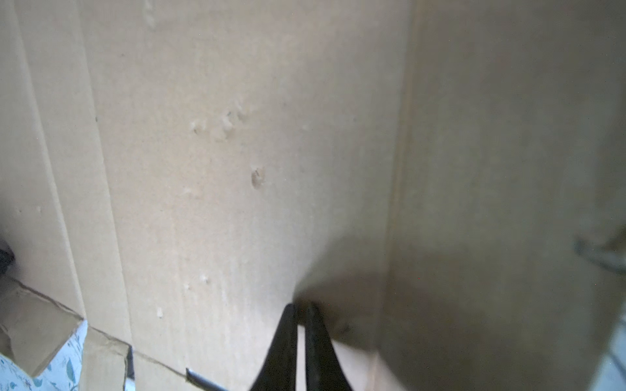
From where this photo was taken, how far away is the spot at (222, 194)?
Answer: around 10.1 cm
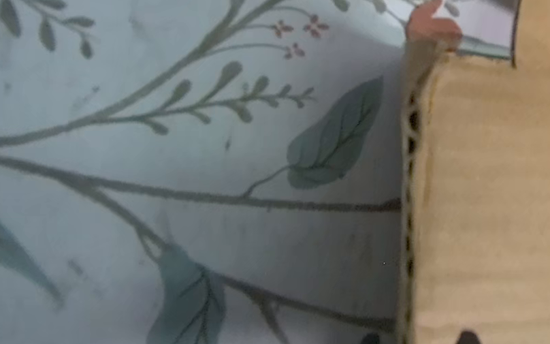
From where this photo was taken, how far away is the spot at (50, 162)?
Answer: around 11.3 cm
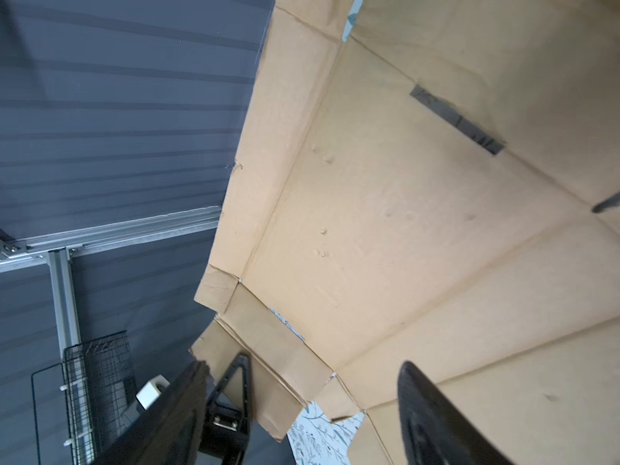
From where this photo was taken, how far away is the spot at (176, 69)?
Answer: around 35.3 cm
